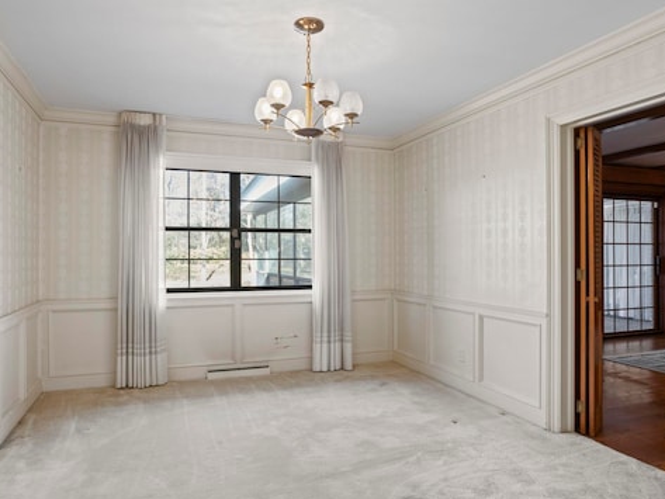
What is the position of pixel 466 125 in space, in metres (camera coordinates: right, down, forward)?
(1.23, -1.15, 4.52)

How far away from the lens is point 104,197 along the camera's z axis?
15.0ft

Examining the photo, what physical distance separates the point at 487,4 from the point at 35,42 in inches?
110

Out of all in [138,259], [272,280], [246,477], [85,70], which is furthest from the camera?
[272,280]

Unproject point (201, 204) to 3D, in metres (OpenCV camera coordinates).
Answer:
(-1.42, -0.49, 5.11)

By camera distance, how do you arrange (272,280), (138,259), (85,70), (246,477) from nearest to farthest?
(246,477) < (85,70) < (138,259) < (272,280)

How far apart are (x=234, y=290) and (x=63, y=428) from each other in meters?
2.16

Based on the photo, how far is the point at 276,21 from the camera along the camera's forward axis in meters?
2.79

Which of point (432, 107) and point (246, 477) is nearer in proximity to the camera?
point (246, 477)

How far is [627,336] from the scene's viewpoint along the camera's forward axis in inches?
293

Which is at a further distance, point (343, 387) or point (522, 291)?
point (343, 387)

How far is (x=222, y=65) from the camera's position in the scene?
135 inches

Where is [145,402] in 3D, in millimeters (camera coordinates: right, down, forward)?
(-1618, 1322, 4065)

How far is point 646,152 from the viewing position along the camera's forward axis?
6.17m

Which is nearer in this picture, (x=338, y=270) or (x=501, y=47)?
(x=501, y=47)

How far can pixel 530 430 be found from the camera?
358 cm

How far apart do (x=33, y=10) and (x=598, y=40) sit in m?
3.38

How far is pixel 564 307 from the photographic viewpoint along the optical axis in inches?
141

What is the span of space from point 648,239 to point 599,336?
530 centimetres

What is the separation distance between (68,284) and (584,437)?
14.8 feet

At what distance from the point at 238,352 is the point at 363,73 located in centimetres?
306

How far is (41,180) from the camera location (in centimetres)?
435

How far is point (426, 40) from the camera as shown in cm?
308
